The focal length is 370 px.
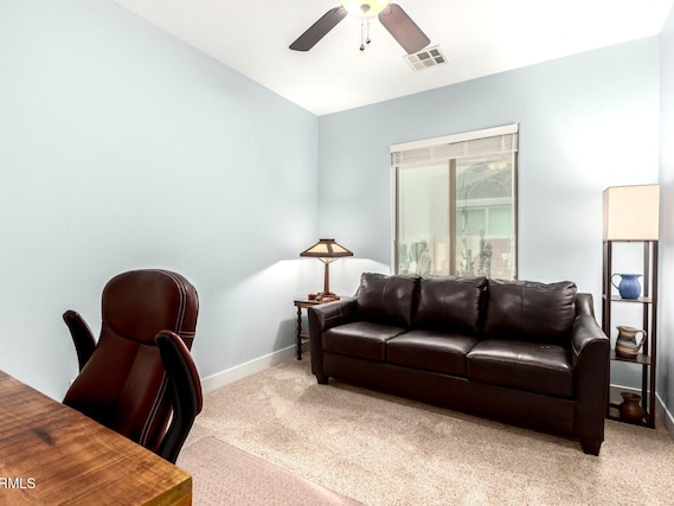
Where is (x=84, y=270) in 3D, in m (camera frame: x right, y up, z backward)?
(-1.58, -0.11, -2.28)

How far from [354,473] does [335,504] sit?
0.26m

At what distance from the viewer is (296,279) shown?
4.12 metres

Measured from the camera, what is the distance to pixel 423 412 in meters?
2.67

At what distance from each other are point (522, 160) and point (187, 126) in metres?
2.87

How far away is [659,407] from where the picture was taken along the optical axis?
2.67 metres

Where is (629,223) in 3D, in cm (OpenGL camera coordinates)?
(194, 20, -248)

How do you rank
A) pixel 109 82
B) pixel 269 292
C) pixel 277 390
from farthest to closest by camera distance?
pixel 269 292
pixel 277 390
pixel 109 82

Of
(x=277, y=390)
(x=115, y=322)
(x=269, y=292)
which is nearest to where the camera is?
(x=115, y=322)

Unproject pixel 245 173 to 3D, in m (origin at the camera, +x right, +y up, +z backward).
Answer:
(-0.85, 0.74, -3.43)

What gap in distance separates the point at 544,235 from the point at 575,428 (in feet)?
5.33

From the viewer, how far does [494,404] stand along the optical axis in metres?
2.43

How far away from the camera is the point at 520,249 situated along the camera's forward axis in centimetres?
334

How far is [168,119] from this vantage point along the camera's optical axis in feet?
9.07

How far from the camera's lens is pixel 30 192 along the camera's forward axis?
204 cm

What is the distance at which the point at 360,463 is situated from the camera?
2047mm

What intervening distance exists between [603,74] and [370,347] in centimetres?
286

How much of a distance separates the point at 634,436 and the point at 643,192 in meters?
1.57

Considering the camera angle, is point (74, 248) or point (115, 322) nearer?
point (115, 322)

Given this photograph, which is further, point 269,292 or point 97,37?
point 269,292

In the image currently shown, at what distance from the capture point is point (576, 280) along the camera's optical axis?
3.09m

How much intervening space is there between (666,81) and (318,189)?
124 inches
